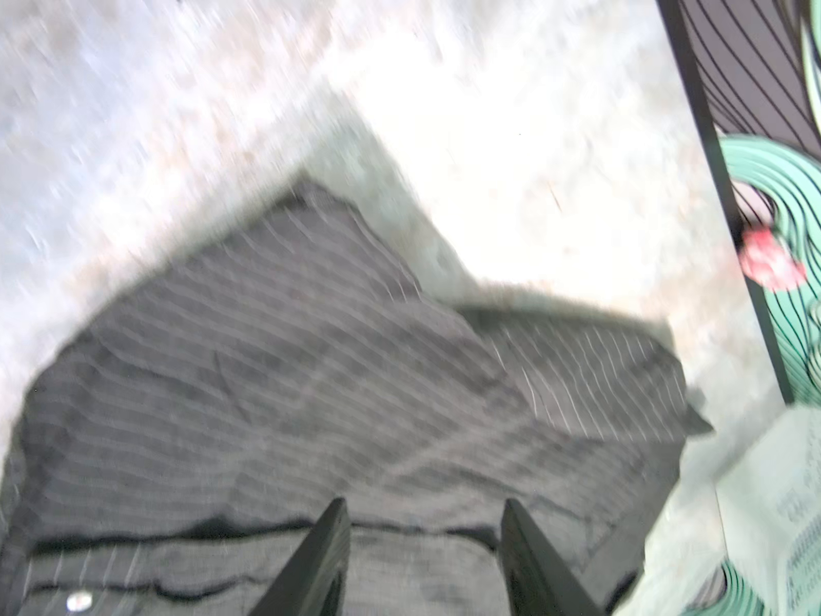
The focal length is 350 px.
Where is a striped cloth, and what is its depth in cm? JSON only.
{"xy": [272, 383], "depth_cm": 22.6}
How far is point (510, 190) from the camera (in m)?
0.252
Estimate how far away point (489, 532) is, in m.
0.362
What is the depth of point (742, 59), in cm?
27.9
